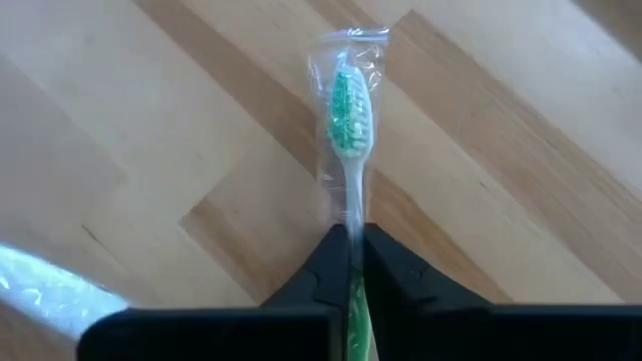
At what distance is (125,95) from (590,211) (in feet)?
0.406

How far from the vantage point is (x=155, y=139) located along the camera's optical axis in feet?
0.254

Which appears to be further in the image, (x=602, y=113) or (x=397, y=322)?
(x=602, y=113)

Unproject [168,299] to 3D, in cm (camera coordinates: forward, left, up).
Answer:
(7.9, 3.9, -2.9)

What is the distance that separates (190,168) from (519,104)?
3.36 inches

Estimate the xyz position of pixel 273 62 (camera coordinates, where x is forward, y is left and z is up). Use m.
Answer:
(0.079, 0.013, 0.029)

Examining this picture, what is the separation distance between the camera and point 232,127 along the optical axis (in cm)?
7.9

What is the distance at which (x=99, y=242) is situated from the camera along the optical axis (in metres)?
0.077

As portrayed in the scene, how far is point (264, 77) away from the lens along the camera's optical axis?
3.12 inches

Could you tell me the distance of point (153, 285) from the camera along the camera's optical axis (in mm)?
78

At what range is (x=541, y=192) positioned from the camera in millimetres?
86

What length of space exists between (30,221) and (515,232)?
120 mm

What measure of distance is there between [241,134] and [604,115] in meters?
0.096

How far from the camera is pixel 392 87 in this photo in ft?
0.269

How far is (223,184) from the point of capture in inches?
3.11

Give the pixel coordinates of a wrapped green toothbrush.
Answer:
[350,111]
